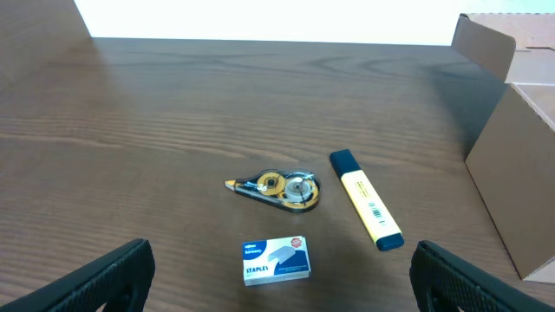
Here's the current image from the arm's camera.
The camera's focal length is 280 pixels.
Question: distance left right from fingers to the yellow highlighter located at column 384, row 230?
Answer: Should be 9 centimetres to the right.

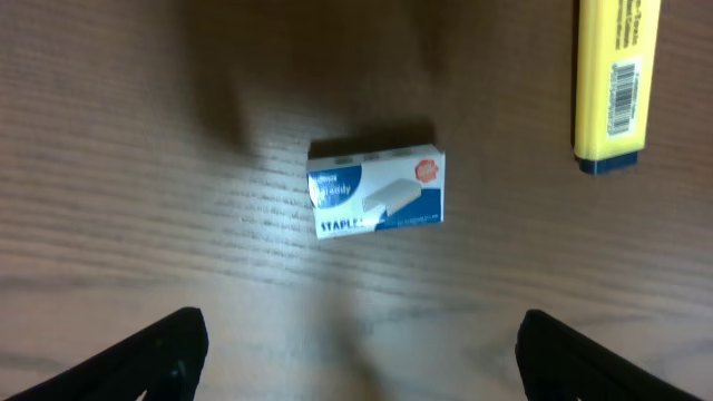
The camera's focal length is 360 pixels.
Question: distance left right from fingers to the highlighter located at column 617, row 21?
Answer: Should be 9 centimetres to the right.

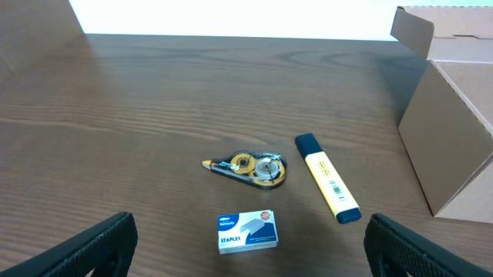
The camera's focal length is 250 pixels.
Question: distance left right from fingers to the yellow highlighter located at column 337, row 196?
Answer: Should be 9 centimetres to the right.

